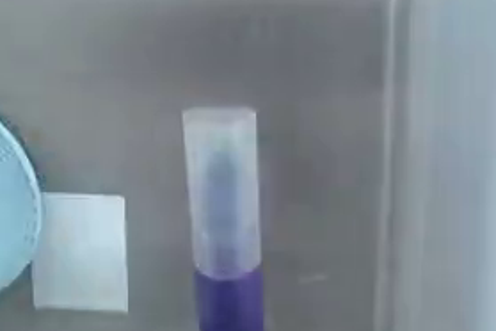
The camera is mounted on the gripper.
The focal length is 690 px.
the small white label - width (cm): 3.1
